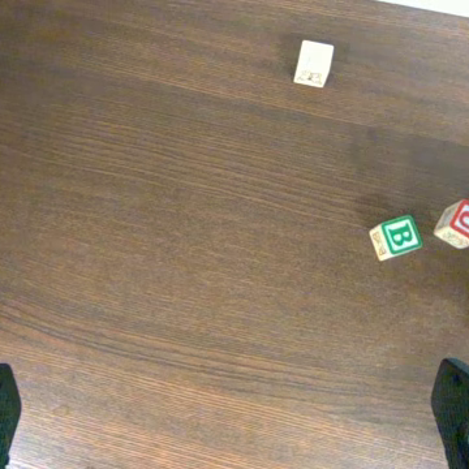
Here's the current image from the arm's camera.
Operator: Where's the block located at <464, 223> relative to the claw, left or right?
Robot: right
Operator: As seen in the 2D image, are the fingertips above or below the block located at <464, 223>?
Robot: below
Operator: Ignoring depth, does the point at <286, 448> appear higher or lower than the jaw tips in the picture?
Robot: lower
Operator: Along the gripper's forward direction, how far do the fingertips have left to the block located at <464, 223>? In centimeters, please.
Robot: 26.7 centimeters
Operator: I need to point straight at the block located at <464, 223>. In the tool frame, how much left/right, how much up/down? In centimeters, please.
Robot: 20.8 centimeters right and 8.1 centimeters down
